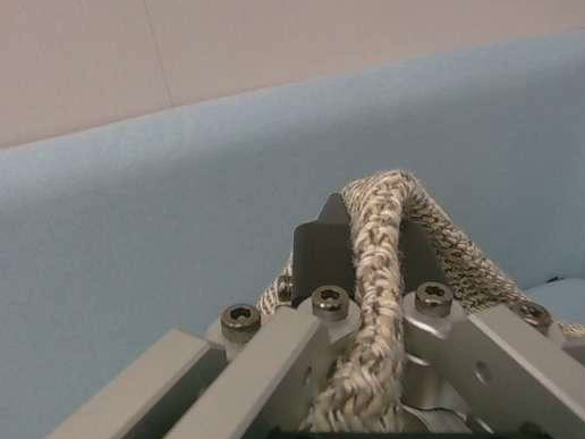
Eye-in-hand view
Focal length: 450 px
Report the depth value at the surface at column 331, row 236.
16 centimetres
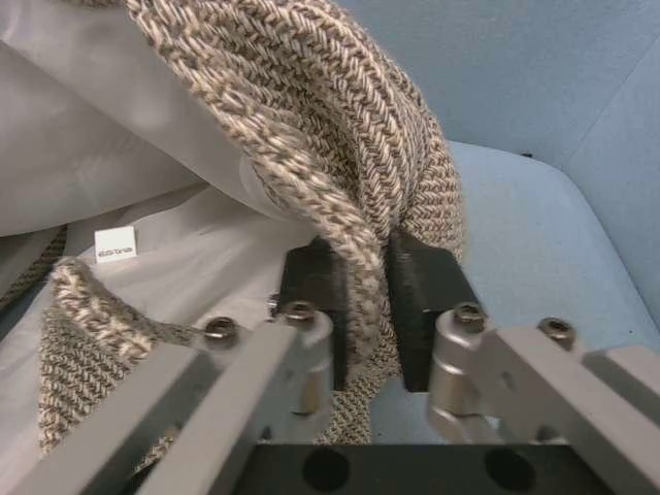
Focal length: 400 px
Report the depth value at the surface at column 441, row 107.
46 centimetres
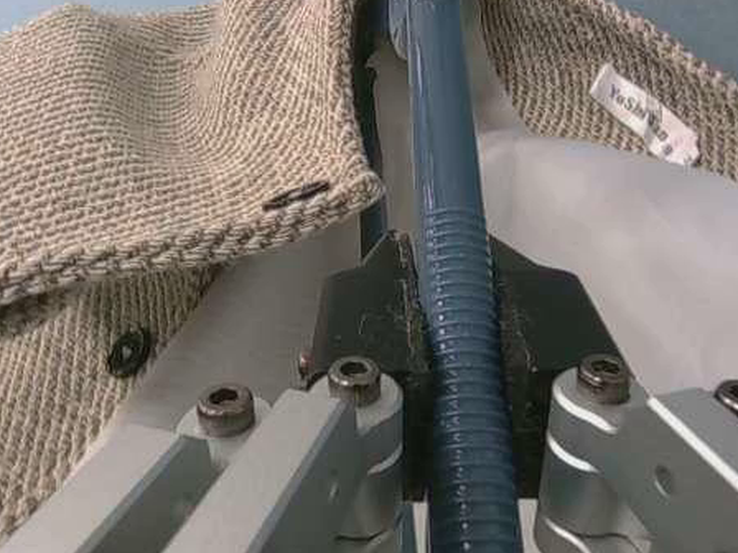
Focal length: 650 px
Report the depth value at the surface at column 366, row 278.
16 centimetres
